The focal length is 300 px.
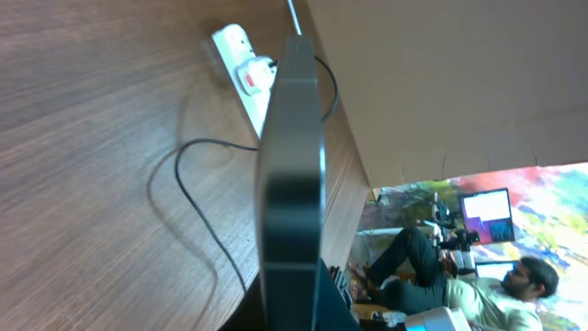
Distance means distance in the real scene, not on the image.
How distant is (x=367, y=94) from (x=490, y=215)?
6.300ft

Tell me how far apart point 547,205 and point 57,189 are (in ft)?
9.318

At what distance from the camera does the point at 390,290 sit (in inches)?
58.26

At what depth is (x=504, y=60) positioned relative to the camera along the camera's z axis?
67.2 cm

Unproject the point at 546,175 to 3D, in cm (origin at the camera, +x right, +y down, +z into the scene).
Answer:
(180.0, 6.1, 210.6)

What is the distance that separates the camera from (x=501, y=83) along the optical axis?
69.7 centimetres

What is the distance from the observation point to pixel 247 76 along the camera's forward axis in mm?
439

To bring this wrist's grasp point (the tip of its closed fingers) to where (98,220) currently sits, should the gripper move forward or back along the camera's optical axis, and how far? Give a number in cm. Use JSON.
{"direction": "forward", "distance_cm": 18.3}

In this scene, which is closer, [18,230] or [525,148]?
[18,230]

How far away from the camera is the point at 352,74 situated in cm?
81.5

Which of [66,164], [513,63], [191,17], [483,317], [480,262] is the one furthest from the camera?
[480,262]

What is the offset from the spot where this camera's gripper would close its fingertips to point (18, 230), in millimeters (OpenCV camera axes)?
(-214, 16, 134)

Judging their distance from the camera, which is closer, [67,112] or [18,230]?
[18,230]

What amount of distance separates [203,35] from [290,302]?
1.491 ft

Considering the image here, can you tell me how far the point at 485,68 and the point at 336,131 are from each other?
0.379 metres

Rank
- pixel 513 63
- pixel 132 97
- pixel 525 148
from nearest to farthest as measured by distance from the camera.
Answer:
pixel 132 97
pixel 513 63
pixel 525 148

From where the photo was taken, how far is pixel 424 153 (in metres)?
0.851

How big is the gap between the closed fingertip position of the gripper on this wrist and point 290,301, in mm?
42

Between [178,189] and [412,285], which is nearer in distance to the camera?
[178,189]

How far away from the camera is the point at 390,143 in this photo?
0.873 meters

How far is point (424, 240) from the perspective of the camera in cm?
172.2

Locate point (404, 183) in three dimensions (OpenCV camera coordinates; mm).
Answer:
(340, 52, 919)

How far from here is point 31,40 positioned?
25.5 cm

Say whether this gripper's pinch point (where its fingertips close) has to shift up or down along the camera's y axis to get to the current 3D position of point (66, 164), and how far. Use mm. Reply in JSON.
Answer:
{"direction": "up", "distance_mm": 36}

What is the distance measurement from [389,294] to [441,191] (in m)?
1.179

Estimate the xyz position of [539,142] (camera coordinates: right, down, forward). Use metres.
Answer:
(0.606, -0.058, 0.728)

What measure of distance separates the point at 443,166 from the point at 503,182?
176.8 centimetres
